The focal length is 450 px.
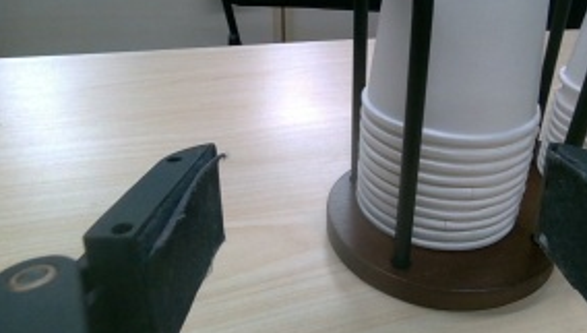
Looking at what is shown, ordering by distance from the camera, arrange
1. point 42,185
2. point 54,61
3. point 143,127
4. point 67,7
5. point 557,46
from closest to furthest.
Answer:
point 557,46 → point 42,185 → point 143,127 → point 54,61 → point 67,7

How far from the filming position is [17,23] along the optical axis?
1385mm

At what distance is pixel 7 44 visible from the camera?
140.5 centimetres

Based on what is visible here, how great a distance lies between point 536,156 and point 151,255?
24.0 cm

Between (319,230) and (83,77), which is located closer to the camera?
(319,230)

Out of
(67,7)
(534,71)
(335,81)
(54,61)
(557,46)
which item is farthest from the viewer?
(67,7)

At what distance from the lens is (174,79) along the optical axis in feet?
1.347

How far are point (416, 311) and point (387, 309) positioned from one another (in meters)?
0.011

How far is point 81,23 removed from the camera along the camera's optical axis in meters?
1.419

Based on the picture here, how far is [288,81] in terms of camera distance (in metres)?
0.405

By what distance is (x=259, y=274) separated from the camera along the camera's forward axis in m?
0.196

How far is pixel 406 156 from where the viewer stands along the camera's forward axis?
0.156 meters

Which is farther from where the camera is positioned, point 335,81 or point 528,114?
point 335,81

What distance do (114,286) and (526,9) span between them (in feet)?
0.489

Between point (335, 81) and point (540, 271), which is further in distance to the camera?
point (335, 81)

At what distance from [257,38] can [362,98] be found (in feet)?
4.639

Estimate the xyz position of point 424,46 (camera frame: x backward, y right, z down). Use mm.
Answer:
(-137, 42, -38)

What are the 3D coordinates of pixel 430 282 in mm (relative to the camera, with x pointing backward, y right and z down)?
(-172, 54, 45)

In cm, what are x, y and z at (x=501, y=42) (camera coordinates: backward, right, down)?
(-14.7, 7.2, -4.3)

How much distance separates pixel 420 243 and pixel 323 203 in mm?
66

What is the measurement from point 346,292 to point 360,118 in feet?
0.244

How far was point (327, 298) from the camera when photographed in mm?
182

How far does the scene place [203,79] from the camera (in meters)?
0.411
